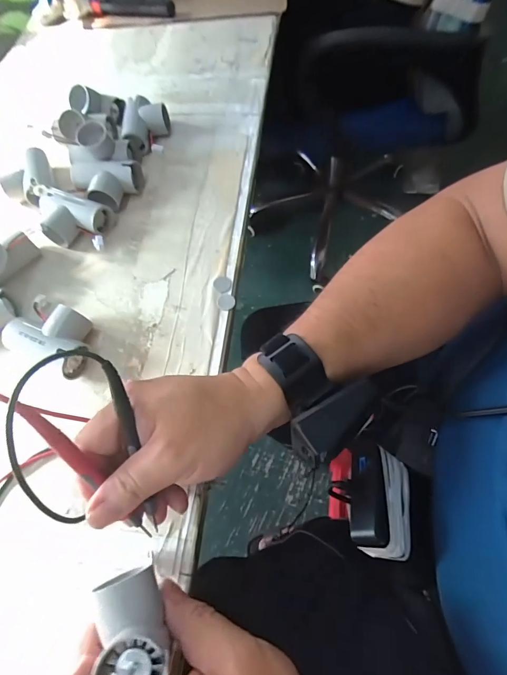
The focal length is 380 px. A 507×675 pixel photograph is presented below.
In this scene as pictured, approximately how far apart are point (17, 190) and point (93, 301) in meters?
0.19

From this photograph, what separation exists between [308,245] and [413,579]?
1.11m

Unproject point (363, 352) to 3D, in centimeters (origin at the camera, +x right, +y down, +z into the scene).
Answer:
(8.1, 1.1, 27.7)

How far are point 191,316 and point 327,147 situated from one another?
0.77 metres

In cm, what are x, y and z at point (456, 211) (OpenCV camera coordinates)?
(15.2, -9.4, 28.2)

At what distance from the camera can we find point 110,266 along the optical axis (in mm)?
405

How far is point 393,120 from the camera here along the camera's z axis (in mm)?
820

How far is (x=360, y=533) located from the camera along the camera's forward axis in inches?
10.16

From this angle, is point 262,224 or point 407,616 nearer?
point 407,616

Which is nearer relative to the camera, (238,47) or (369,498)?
(369,498)

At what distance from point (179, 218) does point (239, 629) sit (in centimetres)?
37.3

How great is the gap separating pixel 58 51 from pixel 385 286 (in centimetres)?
72.3

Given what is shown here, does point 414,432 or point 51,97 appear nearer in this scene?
point 414,432

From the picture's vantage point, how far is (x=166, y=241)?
41.1 centimetres

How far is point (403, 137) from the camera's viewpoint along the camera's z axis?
2.870 feet

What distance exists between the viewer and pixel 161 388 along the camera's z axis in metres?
0.24

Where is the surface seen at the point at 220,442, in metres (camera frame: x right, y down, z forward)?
(-0.020, 0.065, 0.233)

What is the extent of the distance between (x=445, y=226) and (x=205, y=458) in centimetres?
23.7

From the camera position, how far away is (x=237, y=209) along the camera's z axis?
0.43m

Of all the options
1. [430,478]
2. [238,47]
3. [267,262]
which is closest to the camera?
[430,478]

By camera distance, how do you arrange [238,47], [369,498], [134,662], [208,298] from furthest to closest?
[238,47]
[208,298]
[369,498]
[134,662]

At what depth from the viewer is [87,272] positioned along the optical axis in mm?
405

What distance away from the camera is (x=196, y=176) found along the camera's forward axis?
45.5cm
